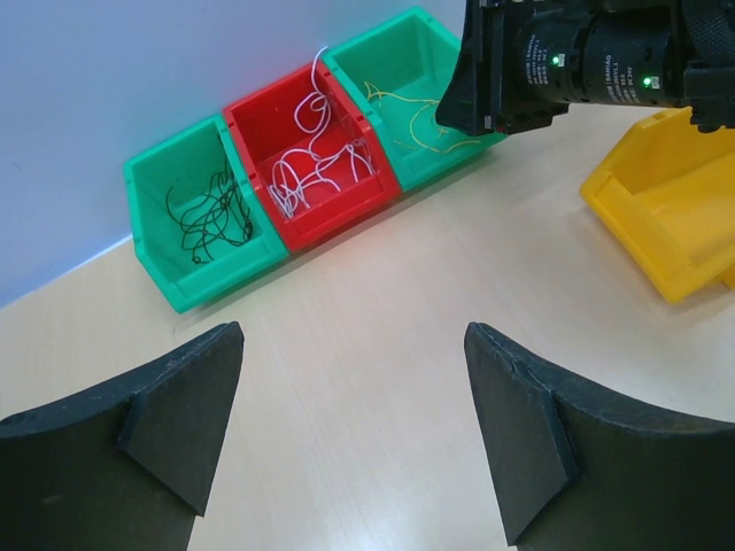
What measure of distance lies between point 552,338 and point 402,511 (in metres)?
0.169

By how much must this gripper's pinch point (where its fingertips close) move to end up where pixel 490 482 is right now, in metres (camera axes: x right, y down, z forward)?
(0.088, 0.122, 0.157)

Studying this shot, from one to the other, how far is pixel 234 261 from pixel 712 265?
36.9 centimetres

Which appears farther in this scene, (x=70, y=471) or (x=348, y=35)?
(x=348, y=35)

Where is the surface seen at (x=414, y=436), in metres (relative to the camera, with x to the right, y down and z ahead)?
(0.032, 0.116, 0.335)

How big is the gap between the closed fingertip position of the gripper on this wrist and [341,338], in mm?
247

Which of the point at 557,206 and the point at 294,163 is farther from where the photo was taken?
the point at 294,163

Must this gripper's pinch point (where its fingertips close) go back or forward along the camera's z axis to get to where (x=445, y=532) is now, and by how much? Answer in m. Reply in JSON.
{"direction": "forward", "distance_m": 0.150}

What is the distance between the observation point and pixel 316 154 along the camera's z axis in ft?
1.669

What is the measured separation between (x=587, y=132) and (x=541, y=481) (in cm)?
42.9

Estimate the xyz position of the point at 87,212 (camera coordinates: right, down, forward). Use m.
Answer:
(-0.318, -0.078, 0.501)

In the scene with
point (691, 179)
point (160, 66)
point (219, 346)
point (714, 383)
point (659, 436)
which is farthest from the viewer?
point (160, 66)

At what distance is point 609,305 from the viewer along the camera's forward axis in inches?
13.58

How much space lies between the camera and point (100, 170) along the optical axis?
473mm

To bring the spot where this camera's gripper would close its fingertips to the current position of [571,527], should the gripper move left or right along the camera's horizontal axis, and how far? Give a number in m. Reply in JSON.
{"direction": "right", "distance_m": 0.040}

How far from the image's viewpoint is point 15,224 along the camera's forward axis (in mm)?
479

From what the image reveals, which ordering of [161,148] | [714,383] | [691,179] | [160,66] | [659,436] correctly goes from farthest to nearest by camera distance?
[161,148], [160,66], [691,179], [714,383], [659,436]

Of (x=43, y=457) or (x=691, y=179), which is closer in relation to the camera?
(x=43, y=457)

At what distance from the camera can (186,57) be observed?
42.8cm

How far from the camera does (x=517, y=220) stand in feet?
1.328

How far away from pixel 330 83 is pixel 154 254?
238 millimetres

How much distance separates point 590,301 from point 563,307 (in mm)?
21

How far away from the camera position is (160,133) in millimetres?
471

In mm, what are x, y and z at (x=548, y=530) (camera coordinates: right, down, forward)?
(34, 48, 85)

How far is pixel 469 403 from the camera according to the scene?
33.7 centimetres

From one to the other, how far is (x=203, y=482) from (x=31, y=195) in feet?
1.591

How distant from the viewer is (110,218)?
51.8cm
